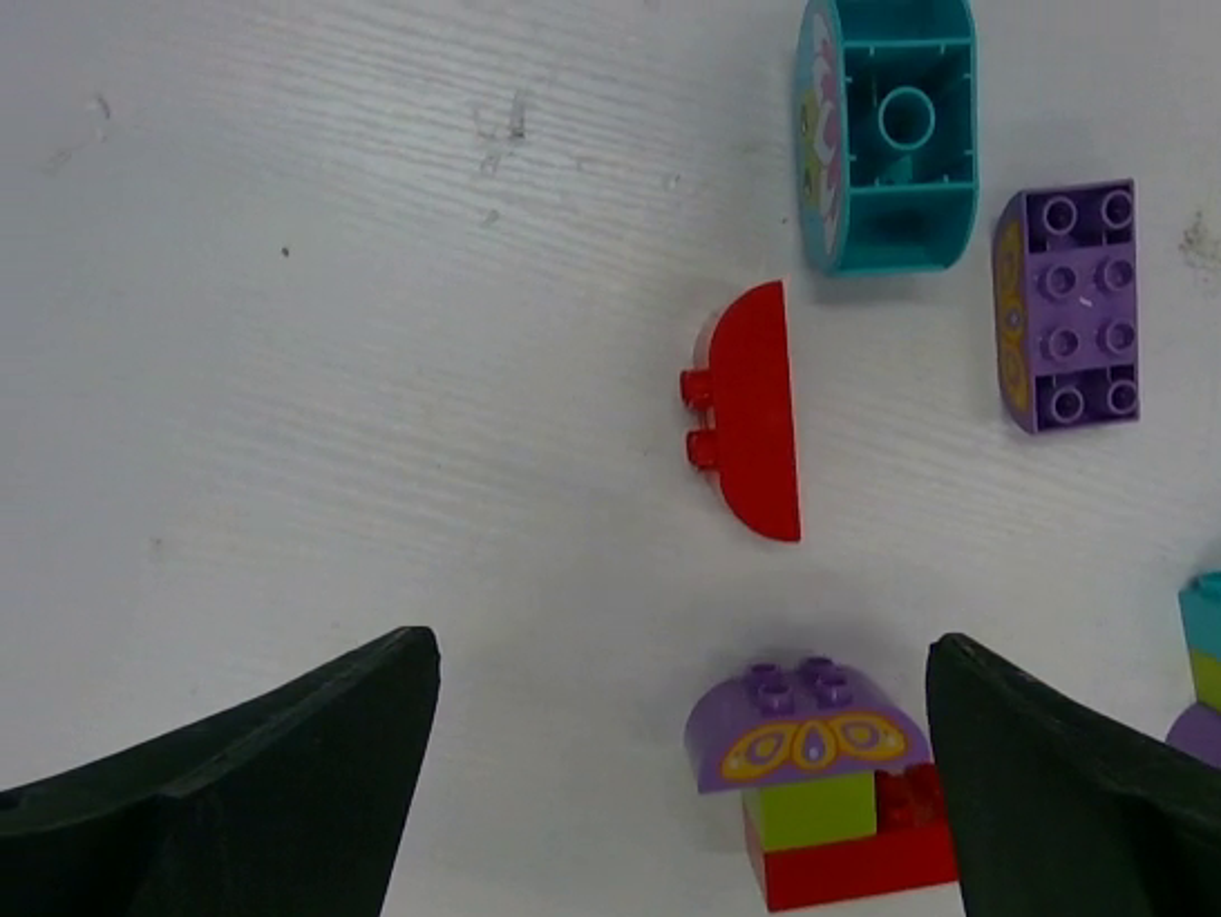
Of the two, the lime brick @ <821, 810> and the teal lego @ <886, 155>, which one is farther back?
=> lime brick
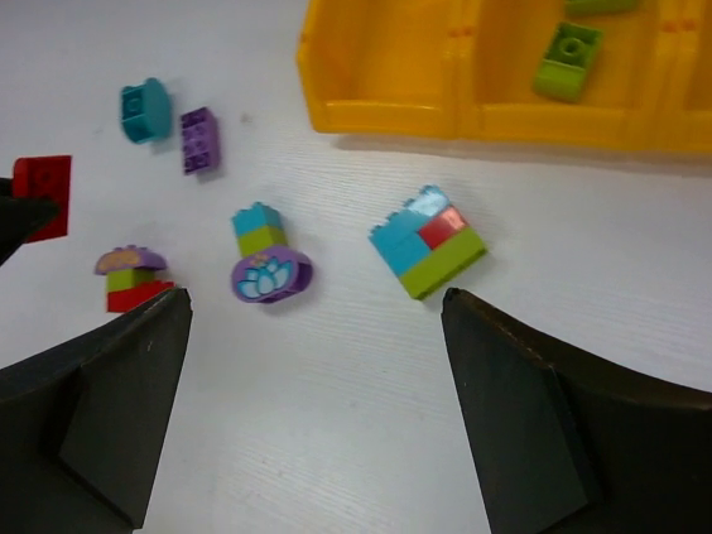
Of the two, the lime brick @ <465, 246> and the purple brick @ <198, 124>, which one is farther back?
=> purple brick
